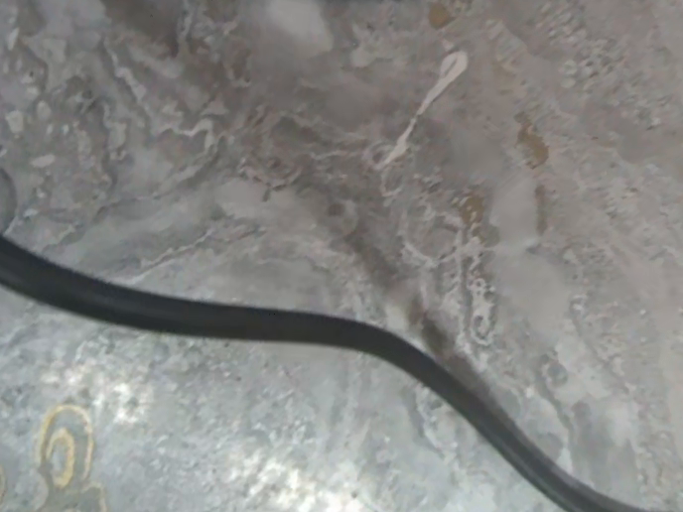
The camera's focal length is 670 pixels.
lens-to-surface at <185, 359> distance: 5.9 inches
lens-to-surface at <53, 315> distance: 5.8 inches
lens-to-surface at <662, 126> distance: 5.5 inches
lens-to-surface at <90, 23> distance: 5.3 inches
lens-to-surface at <307, 373> distance: 5.9 inches
